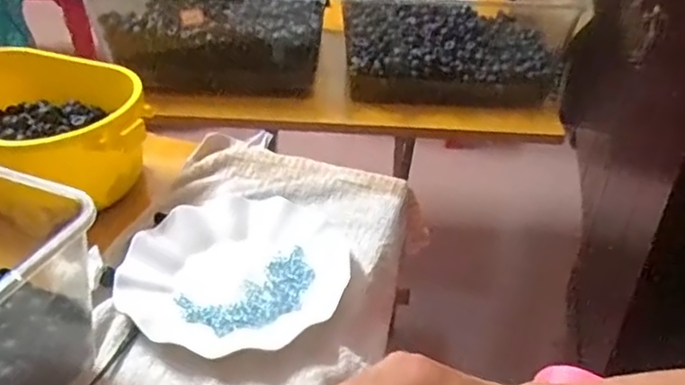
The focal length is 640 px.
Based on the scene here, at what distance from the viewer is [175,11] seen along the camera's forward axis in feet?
2.530

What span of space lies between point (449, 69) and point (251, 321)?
17.06 inches

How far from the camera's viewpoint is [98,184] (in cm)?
59.4

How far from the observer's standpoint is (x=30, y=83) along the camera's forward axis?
0.706 m

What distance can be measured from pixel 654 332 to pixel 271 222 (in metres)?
0.406

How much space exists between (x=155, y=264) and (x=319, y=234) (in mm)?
146

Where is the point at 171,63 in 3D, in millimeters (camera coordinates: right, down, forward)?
(-214, -161, 804)

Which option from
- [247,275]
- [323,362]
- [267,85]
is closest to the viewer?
[323,362]

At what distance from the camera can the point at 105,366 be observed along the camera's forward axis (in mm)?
479

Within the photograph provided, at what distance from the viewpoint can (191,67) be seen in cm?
80.8

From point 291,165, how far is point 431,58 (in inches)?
9.07

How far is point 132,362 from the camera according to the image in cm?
48.0

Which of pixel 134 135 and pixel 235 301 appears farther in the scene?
pixel 134 135

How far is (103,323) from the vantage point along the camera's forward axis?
50.9cm

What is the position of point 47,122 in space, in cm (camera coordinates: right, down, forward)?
(-28.9, -6.8, 62.9)

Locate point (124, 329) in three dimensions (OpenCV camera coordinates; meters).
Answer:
(-0.168, 0.106, 0.496)

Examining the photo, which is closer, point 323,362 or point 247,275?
point 323,362

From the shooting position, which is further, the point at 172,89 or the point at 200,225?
the point at 172,89

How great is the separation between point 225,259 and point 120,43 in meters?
0.370

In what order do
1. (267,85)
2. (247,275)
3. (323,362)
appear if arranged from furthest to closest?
1. (267,85)
2. (247,275)
3. (323,362)

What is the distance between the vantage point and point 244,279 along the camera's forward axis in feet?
1.784

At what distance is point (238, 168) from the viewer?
69.3 centimetres

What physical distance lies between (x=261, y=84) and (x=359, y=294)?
37.6 centimetres
